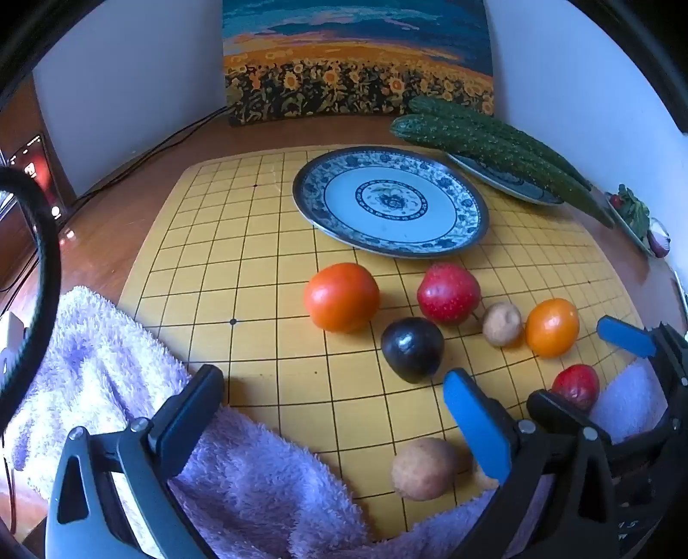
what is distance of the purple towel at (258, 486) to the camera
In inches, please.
3.0
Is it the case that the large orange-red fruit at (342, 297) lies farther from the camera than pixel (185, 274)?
Nope
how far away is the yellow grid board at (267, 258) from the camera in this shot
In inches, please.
6.2
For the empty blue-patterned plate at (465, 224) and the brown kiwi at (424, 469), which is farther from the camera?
empty blue-patterned plate
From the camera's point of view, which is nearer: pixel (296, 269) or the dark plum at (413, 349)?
dark plum at (413, 349)
